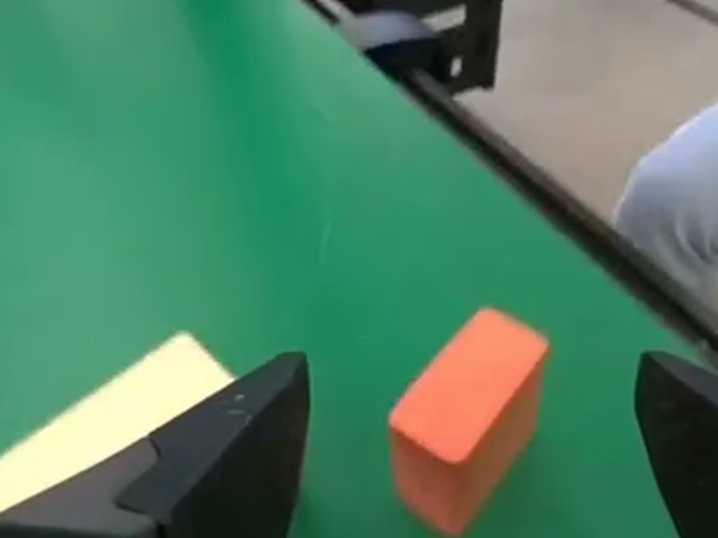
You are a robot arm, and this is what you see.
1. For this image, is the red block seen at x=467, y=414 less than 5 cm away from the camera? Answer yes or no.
No
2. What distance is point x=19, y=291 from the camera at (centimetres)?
18.2
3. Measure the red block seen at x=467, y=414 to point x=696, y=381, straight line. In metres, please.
0.036
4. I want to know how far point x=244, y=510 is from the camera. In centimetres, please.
7.9
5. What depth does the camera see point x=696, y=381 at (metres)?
0.089
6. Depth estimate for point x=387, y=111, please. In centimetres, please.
22.4
